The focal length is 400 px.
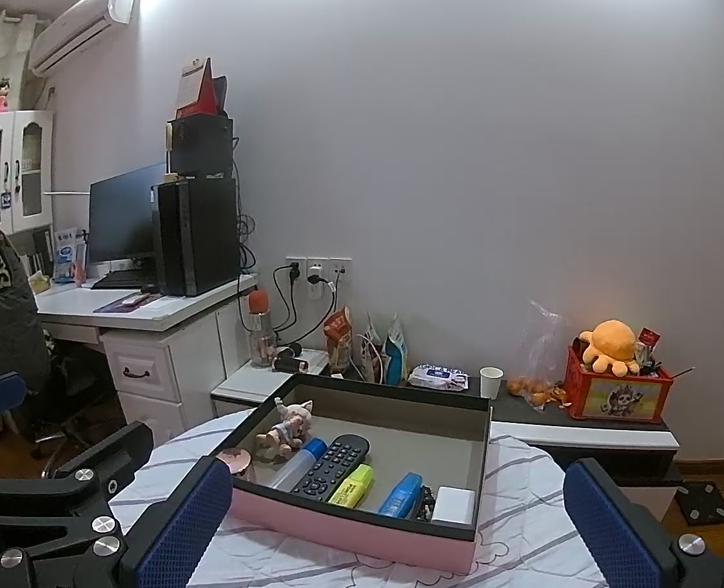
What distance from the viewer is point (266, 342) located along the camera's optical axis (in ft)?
4.387

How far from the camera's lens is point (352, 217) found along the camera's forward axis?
1.321 meters

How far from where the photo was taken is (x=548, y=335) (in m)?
1.091

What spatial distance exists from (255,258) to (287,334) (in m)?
0.313

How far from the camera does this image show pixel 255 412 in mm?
460

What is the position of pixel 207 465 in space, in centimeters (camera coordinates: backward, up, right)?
(-9.7, -4.6, -4.4)

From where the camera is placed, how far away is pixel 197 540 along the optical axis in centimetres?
8.1

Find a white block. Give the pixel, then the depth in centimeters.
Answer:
(452, 504), 33.6 centimeters

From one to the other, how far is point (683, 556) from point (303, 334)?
1432 millimetres

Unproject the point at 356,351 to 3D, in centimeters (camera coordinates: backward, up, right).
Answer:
(-136.5, -19.8, -1.8)

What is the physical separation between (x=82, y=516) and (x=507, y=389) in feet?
4.161

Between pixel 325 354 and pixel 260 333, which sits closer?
pixel 260 333

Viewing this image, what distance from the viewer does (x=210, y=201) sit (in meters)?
1.201

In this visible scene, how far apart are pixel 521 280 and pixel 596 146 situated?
20.31 inches

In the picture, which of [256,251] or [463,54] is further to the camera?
[256,251]

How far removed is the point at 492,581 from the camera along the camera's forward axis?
10.28 inches

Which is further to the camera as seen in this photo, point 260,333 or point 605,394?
point 260,333

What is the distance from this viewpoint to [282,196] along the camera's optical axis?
137.3cm
